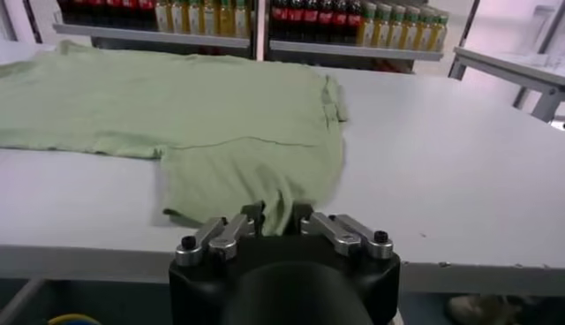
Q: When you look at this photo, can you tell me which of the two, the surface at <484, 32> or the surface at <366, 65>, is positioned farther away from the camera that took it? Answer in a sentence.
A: Of the surface at <484, 32> and the surface at <366, 65>, the one with the larger depth is the surface at <484, 32>.
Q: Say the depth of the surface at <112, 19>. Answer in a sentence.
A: Along the camera's viewing axis, the surface at <112, 19> is 1.31 m out.
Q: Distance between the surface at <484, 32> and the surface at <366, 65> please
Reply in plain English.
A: Straight-line distance, the surface at <484, 32> to the surface at <366, 65>: 1.18 m.
